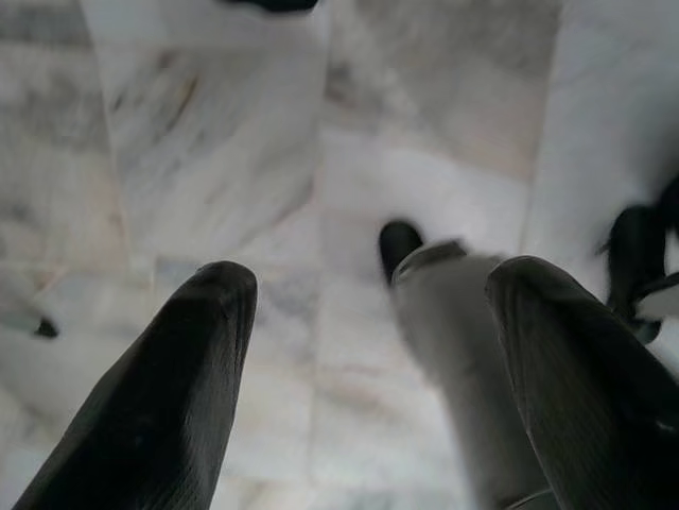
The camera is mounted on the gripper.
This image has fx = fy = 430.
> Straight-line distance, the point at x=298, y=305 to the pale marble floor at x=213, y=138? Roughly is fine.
The 3D distance between the point at x=298, y=305 and the pale marble floor at x=213, y=138 comes to 28 cm.
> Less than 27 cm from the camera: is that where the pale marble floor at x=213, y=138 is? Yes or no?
no
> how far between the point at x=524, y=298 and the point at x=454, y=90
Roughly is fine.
The straight-line distance between the point at x=524, y=298 and the point at x=454, y=90 is 59 cm.
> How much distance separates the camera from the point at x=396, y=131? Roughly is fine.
The range from the camera to the point at x=396, y=131 is 62 cm.
